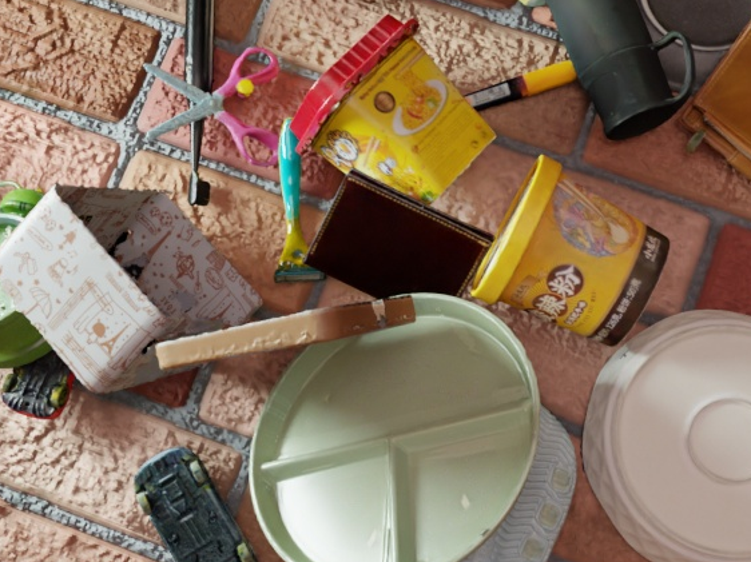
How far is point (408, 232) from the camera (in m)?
0.921
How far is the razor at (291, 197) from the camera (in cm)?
97.7
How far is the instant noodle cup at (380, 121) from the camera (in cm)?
94.3
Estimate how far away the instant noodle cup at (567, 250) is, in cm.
91.7
